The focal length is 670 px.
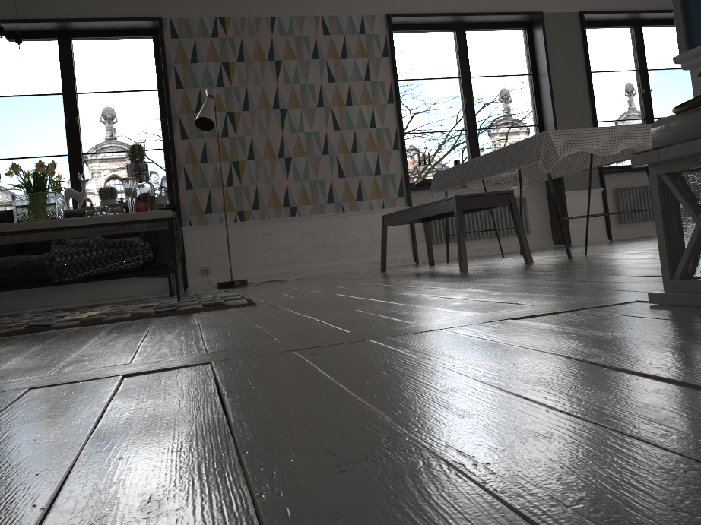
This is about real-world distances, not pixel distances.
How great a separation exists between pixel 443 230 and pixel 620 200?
221cm

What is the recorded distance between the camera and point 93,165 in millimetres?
35339

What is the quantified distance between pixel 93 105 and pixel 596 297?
123 ft

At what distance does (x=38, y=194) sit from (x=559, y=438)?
11.7ft

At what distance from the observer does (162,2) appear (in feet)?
20.9

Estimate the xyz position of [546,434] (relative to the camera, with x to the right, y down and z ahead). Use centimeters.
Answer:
(18, 15, 61)

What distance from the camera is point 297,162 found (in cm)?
666

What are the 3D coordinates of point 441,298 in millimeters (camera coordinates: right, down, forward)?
(302, 118, 2241)

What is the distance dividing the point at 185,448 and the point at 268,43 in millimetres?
6399

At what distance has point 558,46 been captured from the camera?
291 inches

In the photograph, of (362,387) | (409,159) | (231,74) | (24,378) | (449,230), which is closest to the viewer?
(362,387)

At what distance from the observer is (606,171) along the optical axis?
751 centimetres

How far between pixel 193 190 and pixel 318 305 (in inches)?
168

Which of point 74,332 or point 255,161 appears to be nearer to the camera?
point 74,332

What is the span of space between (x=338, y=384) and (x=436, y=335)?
42 centimetres

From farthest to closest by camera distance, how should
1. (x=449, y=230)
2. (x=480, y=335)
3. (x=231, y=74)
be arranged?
1. (x=449, y=230)
2. (x=231, y=74)
3. (x=480, y=335)

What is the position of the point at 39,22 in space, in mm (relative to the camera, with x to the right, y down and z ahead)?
(-2843, -2198, 6062)

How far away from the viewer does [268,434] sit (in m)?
0.71

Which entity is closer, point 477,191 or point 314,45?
point 314,45

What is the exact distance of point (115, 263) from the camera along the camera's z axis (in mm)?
4565

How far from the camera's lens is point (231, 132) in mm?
6507

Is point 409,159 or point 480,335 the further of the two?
point 409,159

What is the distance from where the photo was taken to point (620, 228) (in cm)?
787
